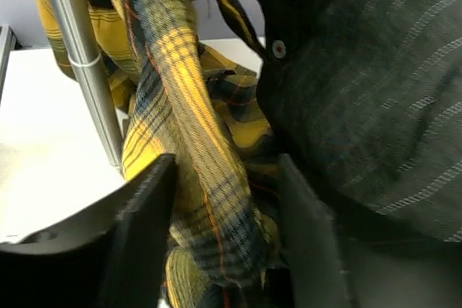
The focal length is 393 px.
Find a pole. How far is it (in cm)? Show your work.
Location: (71, 26)
Edges: (62, 40), (92, 29)
Span in the image = √((92 - 62)² + (40 - 29)²) = 32 px
Physical span ≈ 2.1 cm
Depth = focal length × physical span / span in the image = 393 × 2.1 / 32 = 25.8 cm
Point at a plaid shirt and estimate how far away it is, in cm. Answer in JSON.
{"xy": [176, 66], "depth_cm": 12.4}
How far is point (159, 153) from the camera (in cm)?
15.1
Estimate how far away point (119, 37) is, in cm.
31.2
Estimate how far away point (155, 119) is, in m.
0.15
